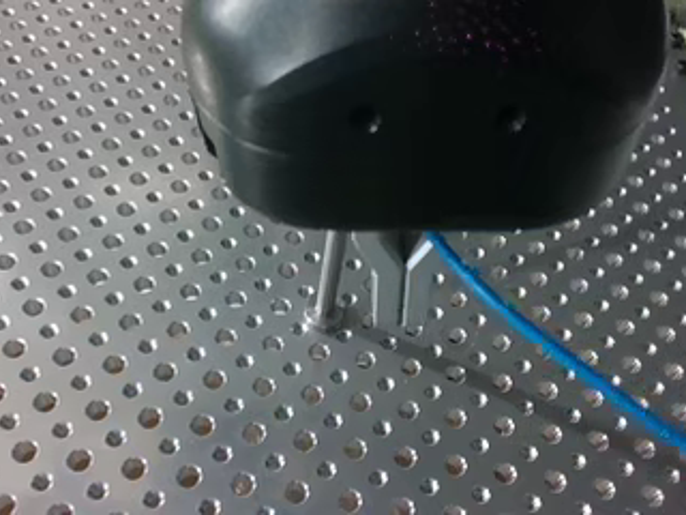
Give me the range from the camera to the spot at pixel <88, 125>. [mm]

342 millimetres

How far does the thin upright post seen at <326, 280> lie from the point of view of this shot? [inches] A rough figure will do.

10 inches

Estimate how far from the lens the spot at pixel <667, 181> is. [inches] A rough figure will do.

15 inches

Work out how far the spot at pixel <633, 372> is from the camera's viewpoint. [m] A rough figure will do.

0.29 metres

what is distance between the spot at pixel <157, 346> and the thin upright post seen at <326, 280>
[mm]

76 millimetres

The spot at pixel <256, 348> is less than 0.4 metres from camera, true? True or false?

true

